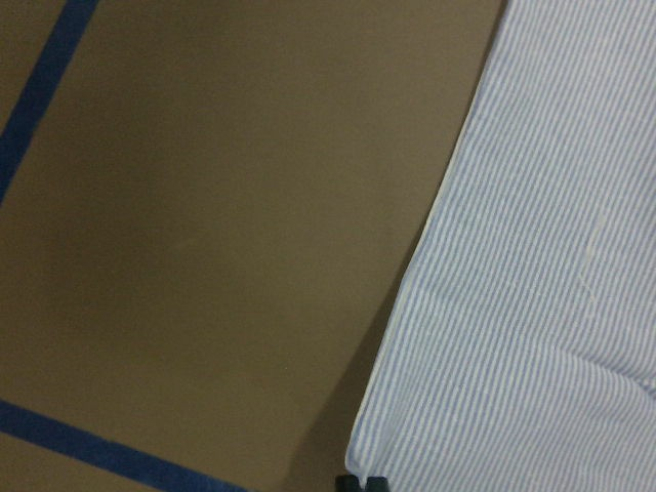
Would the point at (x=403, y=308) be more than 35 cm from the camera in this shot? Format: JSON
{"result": false}
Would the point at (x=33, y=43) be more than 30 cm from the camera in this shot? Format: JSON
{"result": false}
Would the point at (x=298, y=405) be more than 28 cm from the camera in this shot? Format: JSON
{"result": false}
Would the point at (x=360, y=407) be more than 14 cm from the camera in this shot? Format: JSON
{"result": true}
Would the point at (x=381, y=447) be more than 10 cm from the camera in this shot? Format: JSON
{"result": true}
